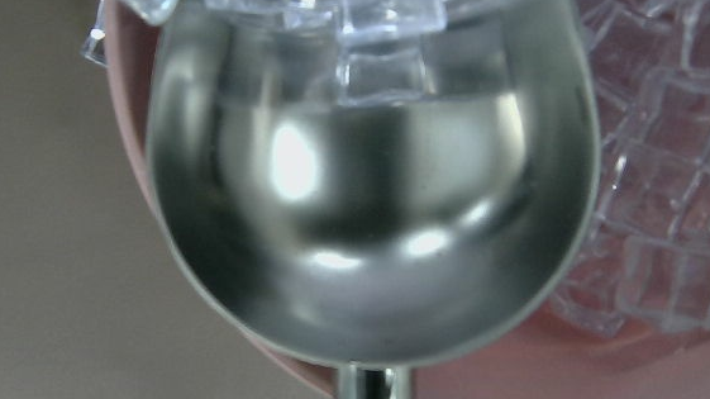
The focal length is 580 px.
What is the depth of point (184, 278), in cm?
23.3
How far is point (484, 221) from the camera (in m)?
0.134
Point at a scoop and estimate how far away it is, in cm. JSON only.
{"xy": [375, 241], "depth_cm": 13.6}
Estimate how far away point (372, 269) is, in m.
0.133
